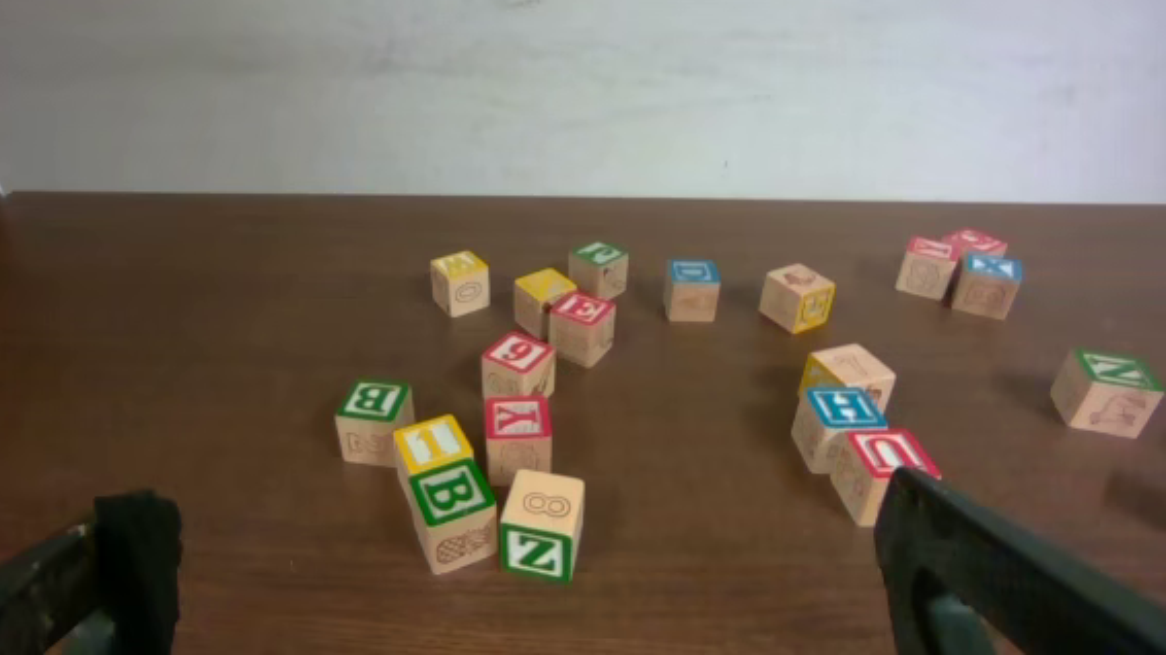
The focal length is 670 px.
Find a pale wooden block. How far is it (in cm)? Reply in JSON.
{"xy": [544, 501], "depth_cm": 27.4}
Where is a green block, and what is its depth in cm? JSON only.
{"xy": [536, 550], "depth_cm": 26.9}
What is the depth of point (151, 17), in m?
0.569
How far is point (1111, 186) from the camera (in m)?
0.580
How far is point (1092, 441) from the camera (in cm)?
34.0
